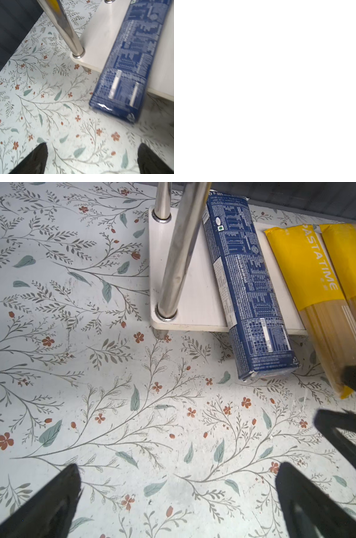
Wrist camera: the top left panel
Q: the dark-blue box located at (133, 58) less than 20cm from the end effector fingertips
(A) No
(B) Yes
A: (B) Yes
